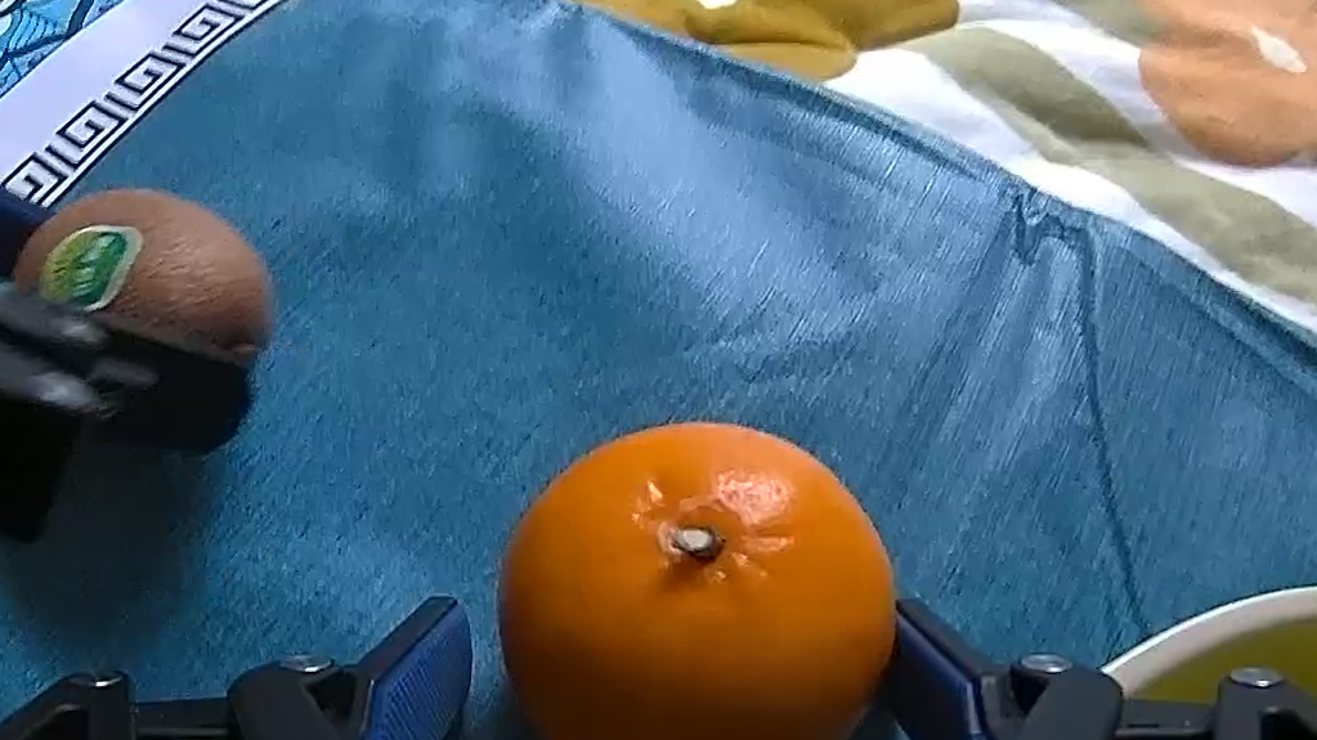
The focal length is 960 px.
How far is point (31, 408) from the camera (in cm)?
9.3
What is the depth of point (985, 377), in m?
0.204
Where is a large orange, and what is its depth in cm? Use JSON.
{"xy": [694, 595], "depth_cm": 11.7}
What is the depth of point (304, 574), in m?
0.177
